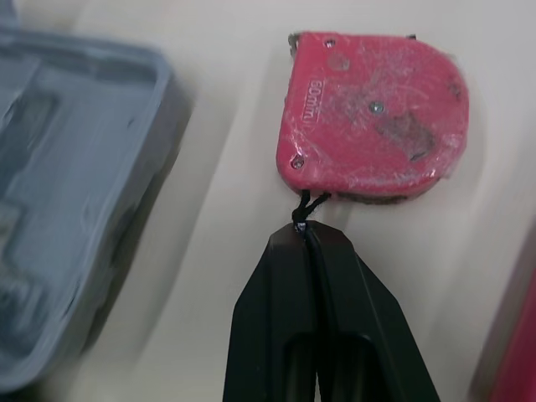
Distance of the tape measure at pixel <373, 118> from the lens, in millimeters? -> 99
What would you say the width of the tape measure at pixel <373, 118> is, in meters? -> 0.055
